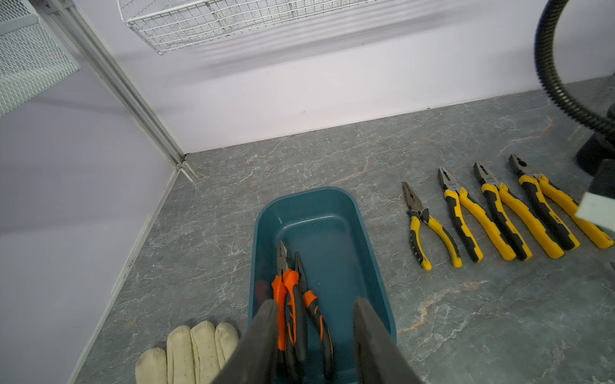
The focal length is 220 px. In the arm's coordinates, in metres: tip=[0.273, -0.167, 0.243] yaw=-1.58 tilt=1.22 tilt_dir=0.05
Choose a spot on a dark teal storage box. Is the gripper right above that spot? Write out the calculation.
Dark teal storage box: pixel (332, 229)
Going straight down, the gripper lands at: (339, 370)
Gap right in the picture ≈ 0.005 m (measured parallel to the ground, though from here the point appears left of the landing spot)
Gap up in the picture ≈ 0.184 m
Picture right, in the arm's axes = (cos(yaw), sin(yaw)) = (cos(-1.58), sin(-1.58)) = (-0.009, -1.000)
Picture up, in the arm's axes = (-sin(yaw), cos(yaw)) = (1.000, -0.009)
Move = gap right × picture right + gap up × picture up = 0.005 × (-0.009, -1.000) + 0.184 × (1.000, -0.009) = (0.184, -0.007) m
New position = tip + move = (0.273, -0.167) + (0.184, -0.007) = (0.457, -0.174) m
Distance to move = √(0.184² + (-0.007)²) = 0.184 m
Lined up (within 0.02 m)? 0.184 ≥ 0.02, so no
